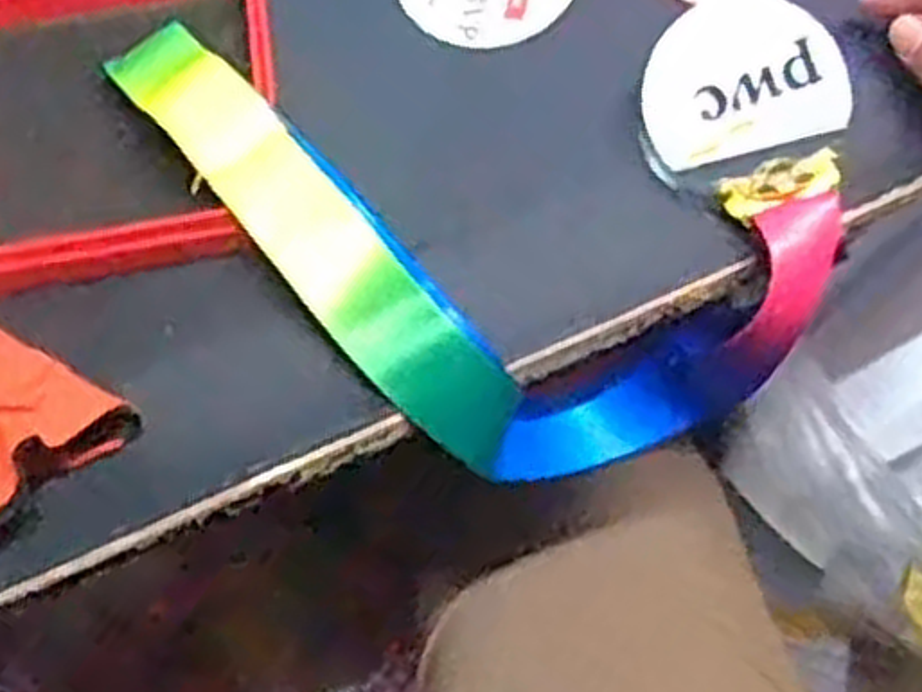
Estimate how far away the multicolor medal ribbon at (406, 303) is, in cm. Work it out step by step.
Edge pixels: (106, 75), (845, 220)
Physical span ~ 23.9 cm
Span in the image = sqrt((845 - 106)**2 + (220 - 75)**2) = 753 px
Focal length ~ 1310 px
Distance = focal length * physical span / span in the image = 1310 * 23.9 / 753 = 41.6 cm
